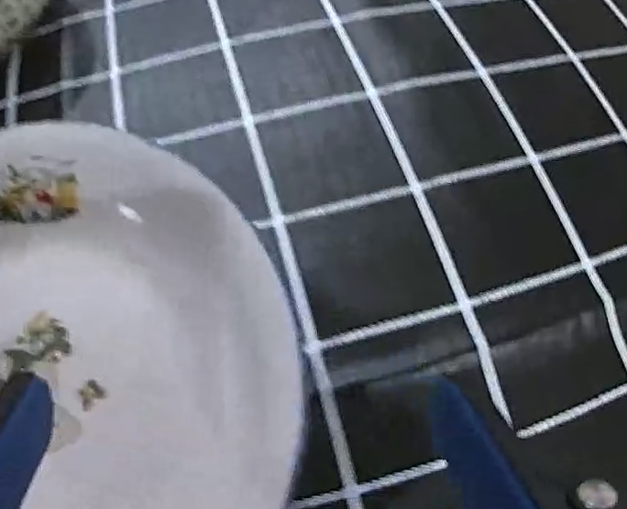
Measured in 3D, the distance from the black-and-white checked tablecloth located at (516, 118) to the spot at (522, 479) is 6.8 inches.
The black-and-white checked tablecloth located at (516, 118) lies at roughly 8.5 inches from the camera.
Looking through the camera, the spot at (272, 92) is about 8.8 inches away.
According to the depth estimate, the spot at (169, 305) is 6.8 inches from the camera.
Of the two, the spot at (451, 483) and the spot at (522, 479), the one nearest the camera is the spot at (522, 479).
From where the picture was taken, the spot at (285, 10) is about 9.7 inches away.
